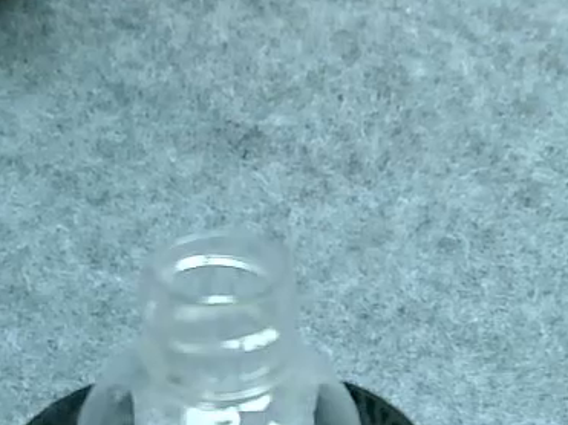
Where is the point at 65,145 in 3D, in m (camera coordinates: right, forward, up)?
(-0.055, 0.174, 0.017)

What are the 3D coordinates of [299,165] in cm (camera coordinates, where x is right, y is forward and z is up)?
(0.4, 18.3, 1.2)

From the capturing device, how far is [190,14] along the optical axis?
0.174 meters

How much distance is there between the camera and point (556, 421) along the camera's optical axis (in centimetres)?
20.6

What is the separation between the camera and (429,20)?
18.2 centimetres

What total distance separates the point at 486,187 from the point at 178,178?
0.083m

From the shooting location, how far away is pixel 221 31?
0.576ft

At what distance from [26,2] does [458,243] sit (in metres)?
0.127

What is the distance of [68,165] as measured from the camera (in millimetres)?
175

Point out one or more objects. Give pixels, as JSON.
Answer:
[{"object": "open bottle", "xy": [218, 337]}]

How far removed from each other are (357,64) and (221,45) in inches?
1.38

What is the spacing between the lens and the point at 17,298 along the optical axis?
7.02 inches

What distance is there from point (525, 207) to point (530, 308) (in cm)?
2.9

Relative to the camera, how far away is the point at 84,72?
172 mm

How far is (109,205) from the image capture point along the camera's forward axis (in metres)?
0.178
